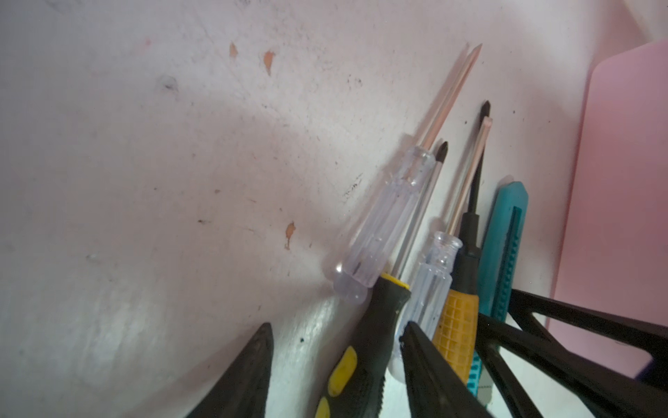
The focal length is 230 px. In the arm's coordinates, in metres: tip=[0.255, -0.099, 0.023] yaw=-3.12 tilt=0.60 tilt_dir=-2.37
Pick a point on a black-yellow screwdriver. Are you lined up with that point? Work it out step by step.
Black-yellow screwdriver: pixel (383, 311)
Going straight down, the gripper lands at: (318, 320)
Gap right in the picture: about 0.026 m
Gap up in the picture: about 0.004 m
Picture right, in the arm's axes = (cos(yaw), sin(yaw)) = (cos(-3.12), sin(-3.12)) = (-1.000, -0.022)
Picture up, in the arm's axes = (-sin(yaw), cos(yaw)) = (0.022, -1.000)
Move = gap right * picture right + gap up * picture up = 0.026 * (-1.000, -0.022) + 0.004 * (0.022, -1.000) = (-0.026, -0.005) m
Goal = tip + move = (0.255, -0.099) + (-0.026, -0.005) = (0.229, -0.104) m
Length of the move = sqrt((-0.026)^2 + (-0.005)^2) = 0.026 m
Lined up (within 0.02 m)? 0.026 >= 0.02, so no
